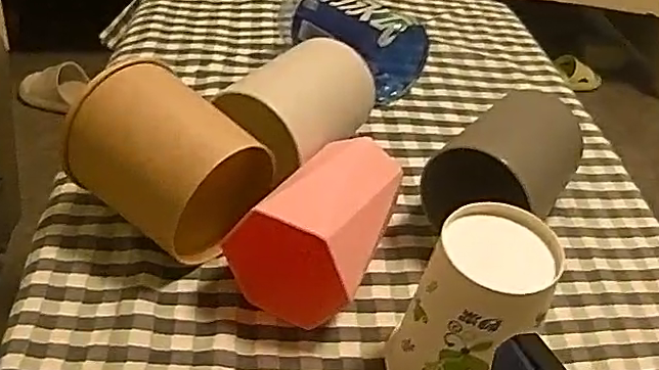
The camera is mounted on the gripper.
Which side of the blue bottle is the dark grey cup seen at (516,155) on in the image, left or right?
Right.
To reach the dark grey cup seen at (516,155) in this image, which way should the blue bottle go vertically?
Down.
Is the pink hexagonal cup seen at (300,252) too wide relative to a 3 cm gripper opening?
Yep.
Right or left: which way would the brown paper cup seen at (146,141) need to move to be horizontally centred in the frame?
Right.
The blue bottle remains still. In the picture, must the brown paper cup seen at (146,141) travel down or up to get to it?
Up.
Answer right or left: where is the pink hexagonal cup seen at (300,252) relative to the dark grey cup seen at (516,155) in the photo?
Left.
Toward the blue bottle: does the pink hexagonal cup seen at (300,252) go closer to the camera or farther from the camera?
Farther.
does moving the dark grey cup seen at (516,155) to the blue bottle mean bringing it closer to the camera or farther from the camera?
Farther.
